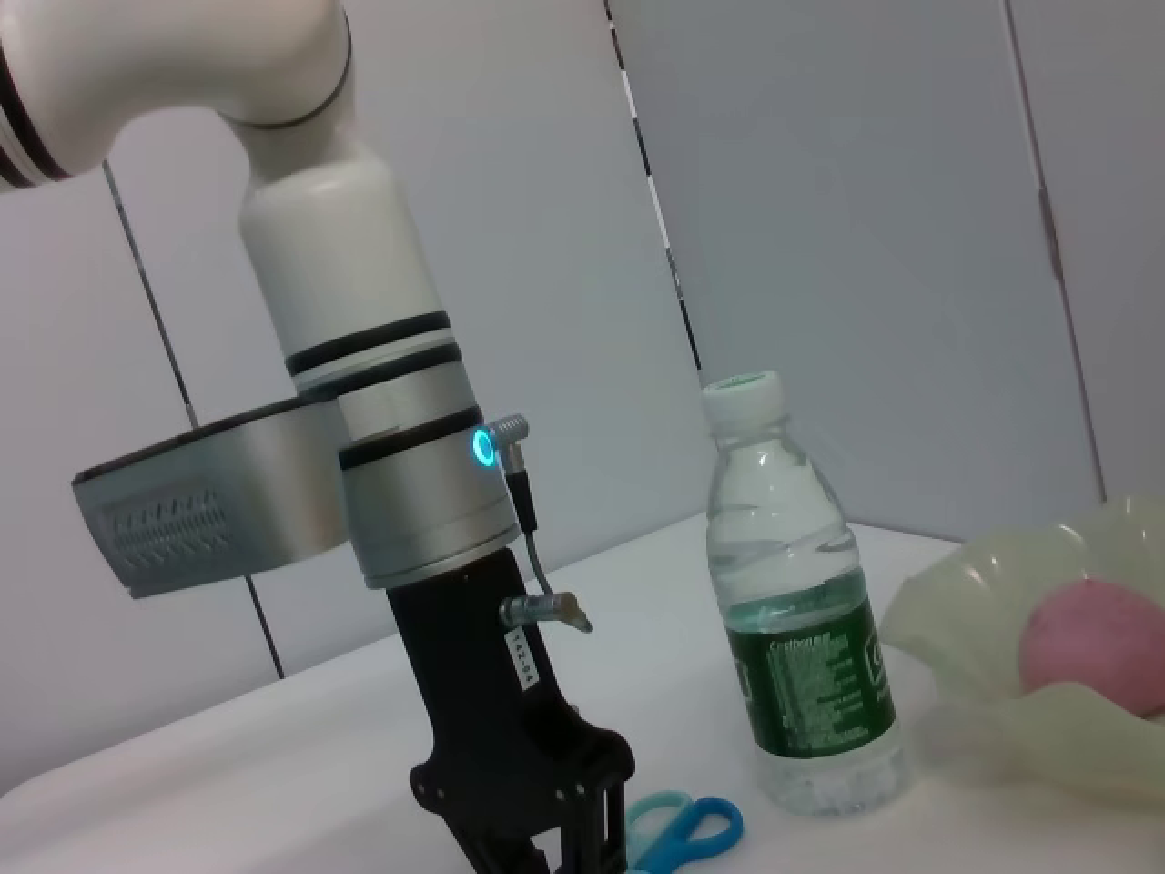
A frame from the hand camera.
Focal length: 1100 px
Zoomed in at the bottom of this image and scrolling up, which of the scissors or the bottle at (x=783, y=547) comes into view first?
Answer:
the scissors
Turn the image a quarter turn counterclockwise. Which of the scissors or the bottle at (x=783, y=547) would then be further right?
Answer:
the scissors
